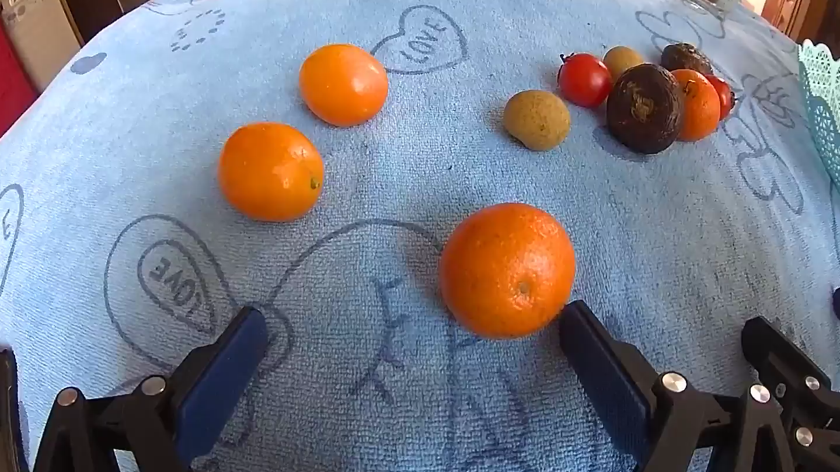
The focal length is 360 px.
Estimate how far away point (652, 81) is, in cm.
12.8
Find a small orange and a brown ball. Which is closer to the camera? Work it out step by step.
Small orange: pixel (508, 259), depth ≈ 9.0 cm
Brown ball: pixel (644, 101), depth ≈ 13.2 cm
Comparison: 9.0 < 13.2
Answer: small orange
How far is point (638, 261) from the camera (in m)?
0.114
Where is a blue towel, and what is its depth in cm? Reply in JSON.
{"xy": [141, 122], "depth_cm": 16.7}
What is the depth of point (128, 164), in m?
0.149
